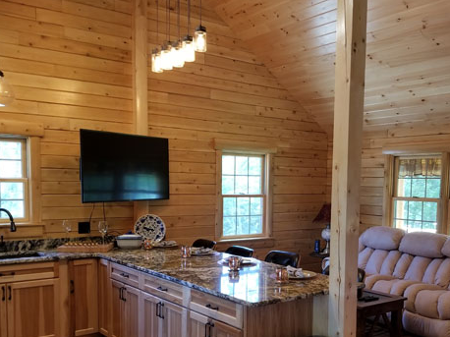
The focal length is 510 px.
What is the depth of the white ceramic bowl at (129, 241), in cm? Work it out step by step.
Opposite edges: (115, 241), (143, 241)
Real size ≈ 27.0 cm
Size in the image = 143 - 115 = 28 px
Distance = focal length * real size / size in the image = 510 * 27.0 / 28 = 491.8 cm
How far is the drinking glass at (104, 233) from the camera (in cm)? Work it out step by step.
Opposite edges: (103, 220), (103, 243)
Real size ≈ 24.0 cm
Size in the image = 243 - 220 = 23 px
Distance = focal length * real size / size in the image = 510 * 24.0 / 23 = 532.2 cm
